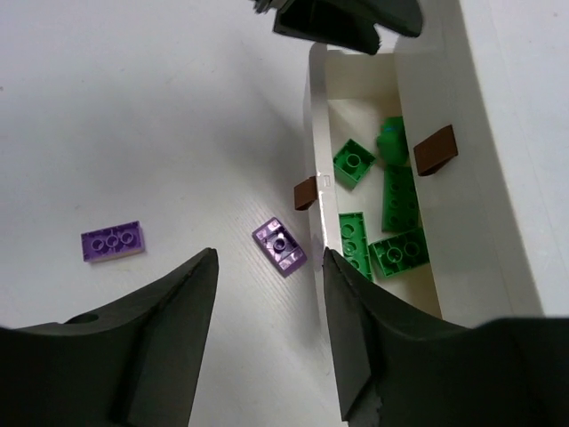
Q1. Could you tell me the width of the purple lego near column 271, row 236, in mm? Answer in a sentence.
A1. A gripper closing on the purple lego near column 271, row 236 needs an opening of about 34 mm.

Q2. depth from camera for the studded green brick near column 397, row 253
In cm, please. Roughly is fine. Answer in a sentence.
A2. The z-distance from the camera to the studded green brick near column 397, row 253 is 30 cm.

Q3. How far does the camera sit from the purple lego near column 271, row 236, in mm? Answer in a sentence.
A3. In this image, the depth of the purple lego near column 271, row 236 is roughly 392 mm.

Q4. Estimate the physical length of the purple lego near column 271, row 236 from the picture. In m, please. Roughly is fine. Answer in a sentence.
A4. Measured end to end, the purple lego near column 271, row 236 is approximately 0.06 m.

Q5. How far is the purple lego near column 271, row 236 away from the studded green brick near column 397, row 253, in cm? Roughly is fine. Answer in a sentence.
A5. The actual distance between the purple lego near column 271, row 236 and the studded green brick near column 397, row 253 is close to 15 cm.

